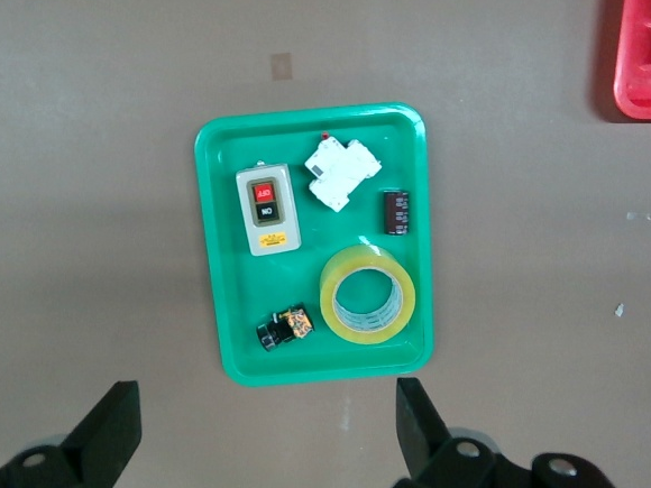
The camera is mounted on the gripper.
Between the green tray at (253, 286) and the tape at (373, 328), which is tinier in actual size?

tape

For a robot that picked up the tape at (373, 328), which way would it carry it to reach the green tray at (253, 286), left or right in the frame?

left

